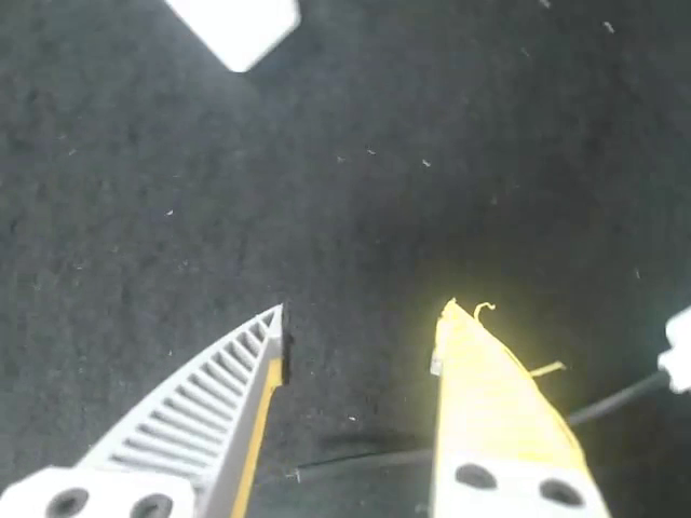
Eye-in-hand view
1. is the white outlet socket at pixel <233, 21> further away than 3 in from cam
yep
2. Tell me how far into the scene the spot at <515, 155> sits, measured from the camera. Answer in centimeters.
17.0
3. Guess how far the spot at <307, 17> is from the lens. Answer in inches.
6.7
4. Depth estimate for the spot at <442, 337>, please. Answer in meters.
0.106
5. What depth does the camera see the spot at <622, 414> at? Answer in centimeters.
17.0
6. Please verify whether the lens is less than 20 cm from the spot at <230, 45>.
yep
